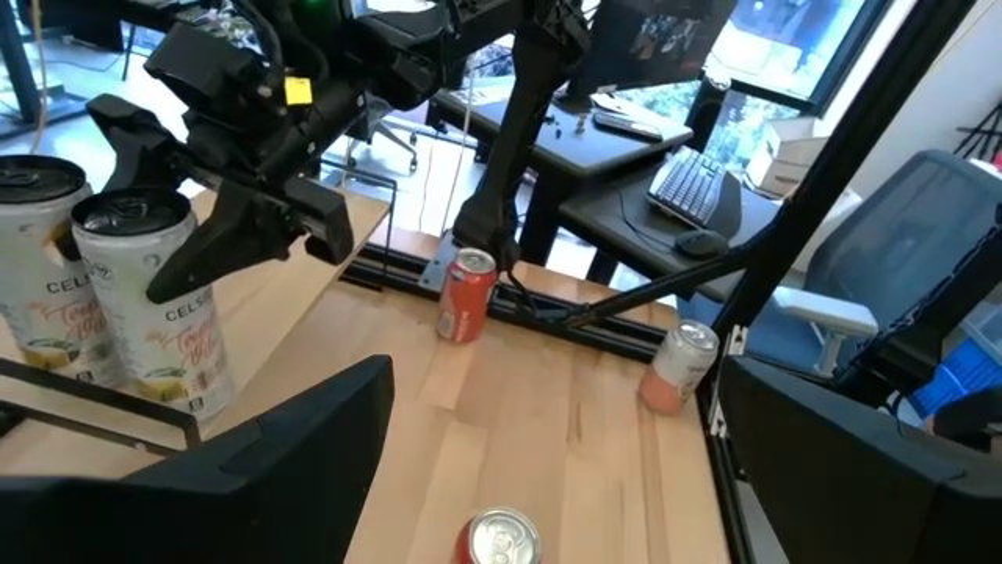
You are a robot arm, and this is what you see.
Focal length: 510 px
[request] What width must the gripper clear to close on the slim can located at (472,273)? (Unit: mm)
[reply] 58
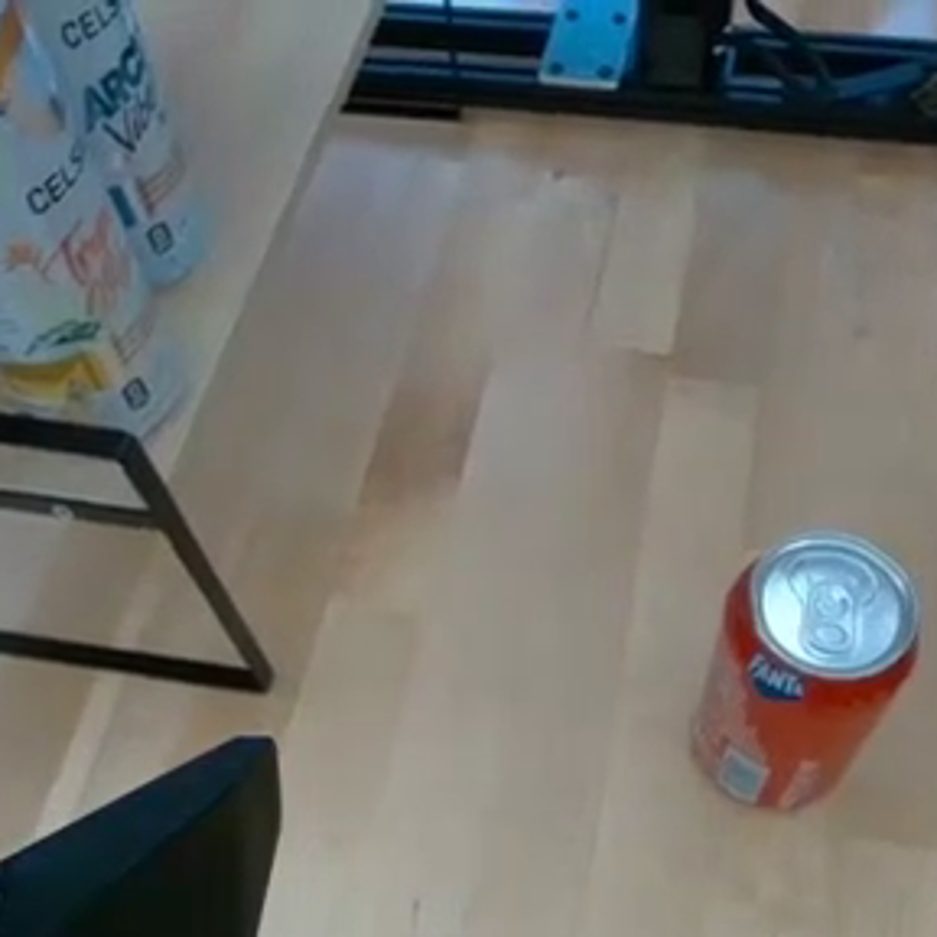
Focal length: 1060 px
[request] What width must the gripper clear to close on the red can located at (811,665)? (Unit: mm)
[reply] 59
